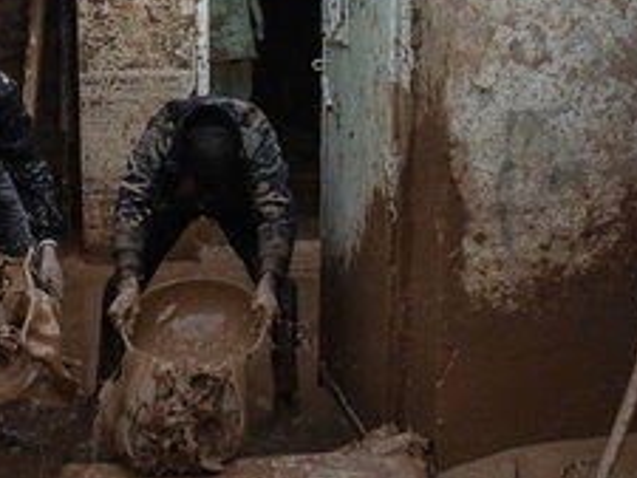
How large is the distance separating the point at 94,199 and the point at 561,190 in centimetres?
420

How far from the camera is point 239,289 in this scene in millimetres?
4354

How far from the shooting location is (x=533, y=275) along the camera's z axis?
399cm

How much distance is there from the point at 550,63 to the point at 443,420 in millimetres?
1106

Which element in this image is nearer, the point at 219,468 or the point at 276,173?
the point at 219,468

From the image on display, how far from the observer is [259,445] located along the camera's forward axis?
480cm

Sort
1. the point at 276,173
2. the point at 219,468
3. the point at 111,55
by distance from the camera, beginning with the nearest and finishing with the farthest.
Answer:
the point at 219,468 < the point at 276,173 < the point at 111,55

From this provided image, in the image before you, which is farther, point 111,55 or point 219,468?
point 111,55

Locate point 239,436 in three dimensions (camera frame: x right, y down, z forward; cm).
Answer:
(-24, 59, 393)

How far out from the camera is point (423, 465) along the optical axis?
4.00 meters

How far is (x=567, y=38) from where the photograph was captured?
385cm

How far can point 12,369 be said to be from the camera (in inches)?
164

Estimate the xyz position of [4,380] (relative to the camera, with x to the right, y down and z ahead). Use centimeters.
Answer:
(-99, 45, 416)

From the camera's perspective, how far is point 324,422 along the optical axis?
5.01m

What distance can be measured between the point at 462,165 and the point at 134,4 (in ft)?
13.4

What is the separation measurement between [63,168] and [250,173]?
3.92 m

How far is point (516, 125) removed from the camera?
387 centimetres

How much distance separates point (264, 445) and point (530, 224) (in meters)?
1.43

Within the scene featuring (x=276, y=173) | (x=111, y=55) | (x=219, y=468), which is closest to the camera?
(x=219, y=468)

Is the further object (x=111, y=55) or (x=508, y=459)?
(x=111, y=55)

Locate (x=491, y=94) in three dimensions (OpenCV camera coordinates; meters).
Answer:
(0.49, -0.41, 3.83)

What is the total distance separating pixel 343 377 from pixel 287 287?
40cm

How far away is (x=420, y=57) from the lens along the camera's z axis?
395 centimetres
